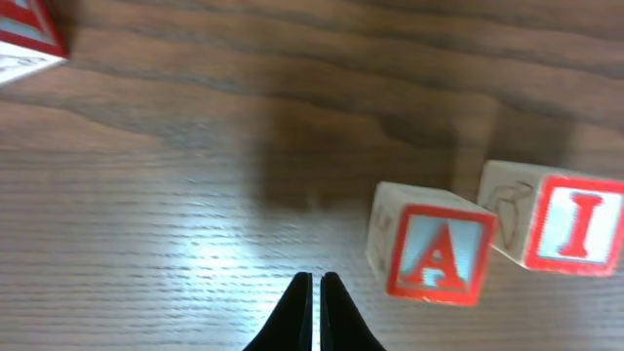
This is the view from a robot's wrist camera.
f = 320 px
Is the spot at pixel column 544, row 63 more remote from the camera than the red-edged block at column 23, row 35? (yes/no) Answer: Yes
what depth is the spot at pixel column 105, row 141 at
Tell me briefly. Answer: About 113 mm.
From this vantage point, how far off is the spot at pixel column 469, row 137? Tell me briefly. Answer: 120 mm from the camera.
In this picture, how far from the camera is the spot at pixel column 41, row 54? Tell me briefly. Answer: It's 96 mm away.
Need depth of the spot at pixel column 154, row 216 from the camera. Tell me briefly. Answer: That's 119 mm.
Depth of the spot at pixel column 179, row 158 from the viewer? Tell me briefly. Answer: The spot at pixel column 179, row 158 sits about 116 mm away.
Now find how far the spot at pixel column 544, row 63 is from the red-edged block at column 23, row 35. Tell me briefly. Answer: I get 171 mm.
